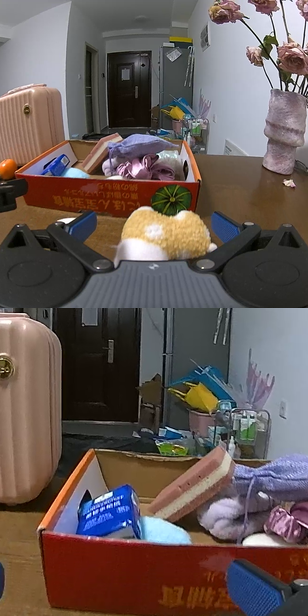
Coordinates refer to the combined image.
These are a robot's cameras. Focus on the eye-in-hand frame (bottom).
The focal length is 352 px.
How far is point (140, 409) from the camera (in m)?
4.614
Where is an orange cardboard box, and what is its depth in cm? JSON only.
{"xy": [213, 576], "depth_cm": 23.7}
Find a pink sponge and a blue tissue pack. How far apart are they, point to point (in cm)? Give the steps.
Pink sponge: at (194, 487), depth ≈ 36.4 cm
Blue tissue pack: at (107, 517), depth ≈ 29.8 cm
Difference in the image plane ≈ 9.2 cm
Depth difference = 36.4 − 29.8 = 6.6 cm
Straight-line distance = √(difference in the image plane² + depth difference²) = √(9.2² + 6.6²) = 11.3 cm
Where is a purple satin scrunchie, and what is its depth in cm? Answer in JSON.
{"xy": [302, 522], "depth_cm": 27.8}
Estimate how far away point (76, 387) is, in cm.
465.3
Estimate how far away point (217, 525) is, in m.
0.353
